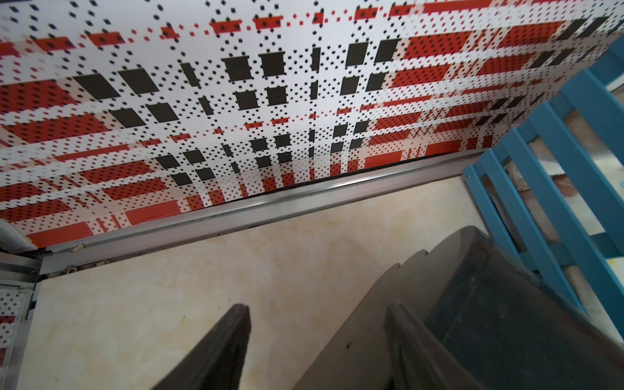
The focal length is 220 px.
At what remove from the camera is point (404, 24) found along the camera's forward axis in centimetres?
19.4

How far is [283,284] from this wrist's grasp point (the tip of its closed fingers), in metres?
0.19

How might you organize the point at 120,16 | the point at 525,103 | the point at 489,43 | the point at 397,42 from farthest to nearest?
1. the point at 525,103
2. the point at 489,43
3. the point at 397,42
4. the point at 120,16

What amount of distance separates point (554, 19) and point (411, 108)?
15.2cm

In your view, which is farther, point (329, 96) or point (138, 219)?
point (138, 219)

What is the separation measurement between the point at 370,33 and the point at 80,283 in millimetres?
411

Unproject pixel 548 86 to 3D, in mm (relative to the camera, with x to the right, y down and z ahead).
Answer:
(348, -148, 326)

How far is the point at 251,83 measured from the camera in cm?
20.7

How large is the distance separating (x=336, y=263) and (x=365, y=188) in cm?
12.5

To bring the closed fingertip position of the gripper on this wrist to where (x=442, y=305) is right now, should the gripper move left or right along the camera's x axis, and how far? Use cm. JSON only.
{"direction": "right", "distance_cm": 5.8}

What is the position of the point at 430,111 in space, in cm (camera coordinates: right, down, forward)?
(16.5, -10.8, 31.5)

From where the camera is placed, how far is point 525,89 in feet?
1.05

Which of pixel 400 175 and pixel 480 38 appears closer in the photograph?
pixel 480 38

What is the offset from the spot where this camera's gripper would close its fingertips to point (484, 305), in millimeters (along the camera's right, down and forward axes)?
(76, -3, 4)

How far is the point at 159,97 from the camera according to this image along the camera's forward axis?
0.20 m

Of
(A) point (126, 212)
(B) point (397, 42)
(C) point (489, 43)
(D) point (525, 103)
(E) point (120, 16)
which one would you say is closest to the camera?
(E) point (120, 16)

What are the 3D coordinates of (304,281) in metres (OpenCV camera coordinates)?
(-0.014, 0.105, 0.276)

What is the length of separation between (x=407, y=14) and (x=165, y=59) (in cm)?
20.1

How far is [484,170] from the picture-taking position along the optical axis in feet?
1.01

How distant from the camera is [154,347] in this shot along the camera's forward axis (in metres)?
0.24

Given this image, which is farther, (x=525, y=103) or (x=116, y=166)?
(x=525, y=103)

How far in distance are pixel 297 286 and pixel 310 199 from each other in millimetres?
124

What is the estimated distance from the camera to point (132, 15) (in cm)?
14.1

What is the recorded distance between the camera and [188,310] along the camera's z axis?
0.26m

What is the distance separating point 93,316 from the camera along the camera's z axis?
0.25m

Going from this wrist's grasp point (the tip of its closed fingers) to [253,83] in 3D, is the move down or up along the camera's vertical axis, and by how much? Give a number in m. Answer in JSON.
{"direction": "up", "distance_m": 0.147}

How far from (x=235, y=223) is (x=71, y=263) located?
0.698 feet
